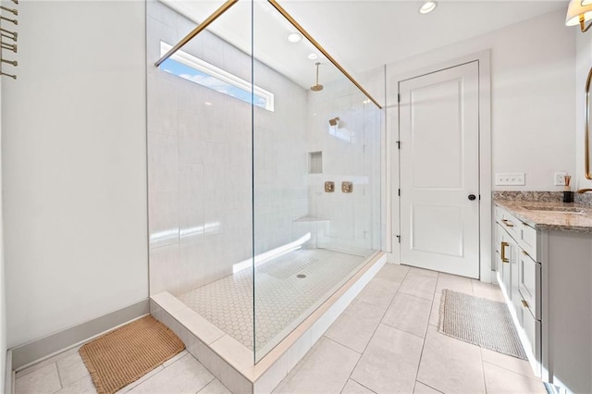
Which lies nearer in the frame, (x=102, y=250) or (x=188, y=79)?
(x=102, y=250)

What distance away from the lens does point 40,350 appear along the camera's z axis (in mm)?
1353

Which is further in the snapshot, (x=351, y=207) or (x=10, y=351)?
(x=351, y=207)

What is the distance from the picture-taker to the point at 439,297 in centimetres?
210

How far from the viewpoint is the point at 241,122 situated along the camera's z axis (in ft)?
8.19

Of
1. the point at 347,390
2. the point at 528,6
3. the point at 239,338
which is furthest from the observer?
the point at 528,6

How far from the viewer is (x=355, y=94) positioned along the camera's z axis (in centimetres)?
278

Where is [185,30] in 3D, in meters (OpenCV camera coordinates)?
(-1.02, -1.54, 2.09)

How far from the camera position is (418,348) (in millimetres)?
1456

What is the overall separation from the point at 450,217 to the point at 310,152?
5.87ft

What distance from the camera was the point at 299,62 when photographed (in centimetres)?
232

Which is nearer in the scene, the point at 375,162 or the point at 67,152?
the point at 67,152

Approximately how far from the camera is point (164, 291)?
1916mm

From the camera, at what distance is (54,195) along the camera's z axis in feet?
4.64

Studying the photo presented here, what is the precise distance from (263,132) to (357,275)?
1654mm

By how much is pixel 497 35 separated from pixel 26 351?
4.54 metres

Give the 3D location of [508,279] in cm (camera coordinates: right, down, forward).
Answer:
(159, 62, 170)

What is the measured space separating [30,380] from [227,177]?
1.84 m

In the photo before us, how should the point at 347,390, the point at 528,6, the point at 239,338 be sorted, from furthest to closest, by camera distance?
the point at 528,6, the point at 239,338, the point at 347,390

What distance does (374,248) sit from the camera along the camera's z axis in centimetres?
301

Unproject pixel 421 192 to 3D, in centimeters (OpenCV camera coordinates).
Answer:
(152, -5, 276)

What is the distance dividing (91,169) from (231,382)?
1.61 m

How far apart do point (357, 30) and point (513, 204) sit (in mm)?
2180
